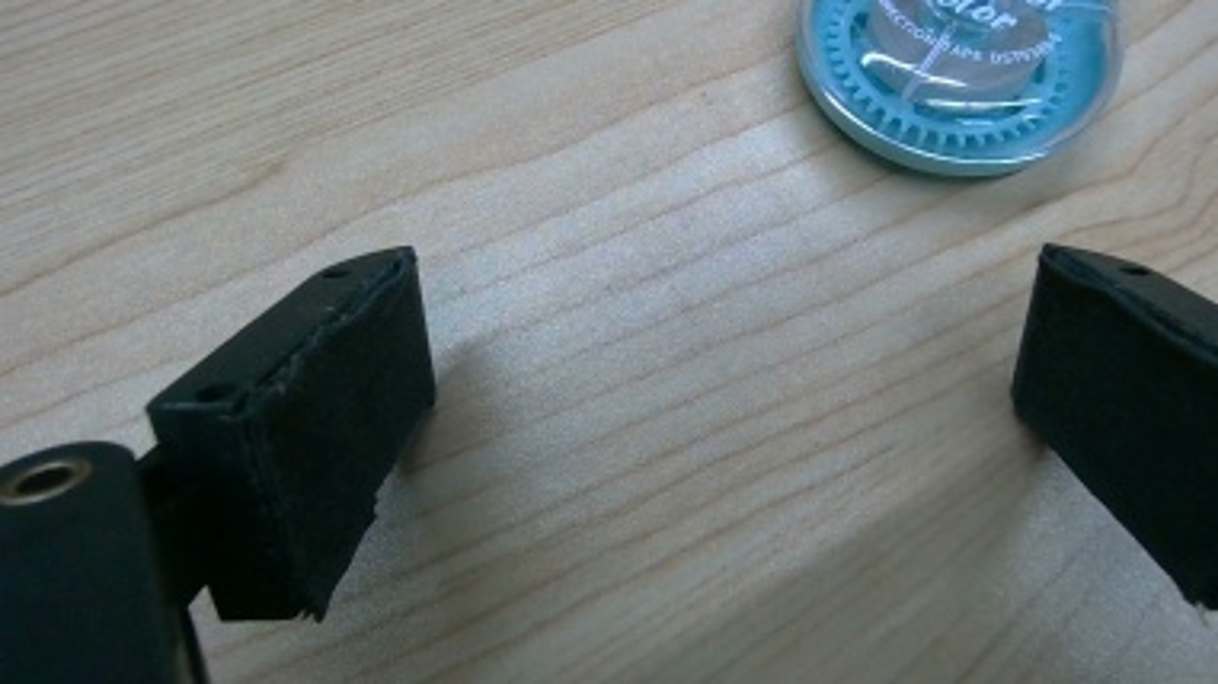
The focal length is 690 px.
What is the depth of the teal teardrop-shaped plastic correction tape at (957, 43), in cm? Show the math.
Physical size ≈ 5.2 cm
Opposite edges: (797, 46), (1120, 46)
Apparent size = 1120 - 797 = 323 px
Depth = focal length * physical size / apparent size = 690 * 5.2 / 323 = 11.1 cm
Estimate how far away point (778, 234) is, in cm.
10.7
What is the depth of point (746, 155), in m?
0.113
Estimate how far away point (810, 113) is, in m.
0.117
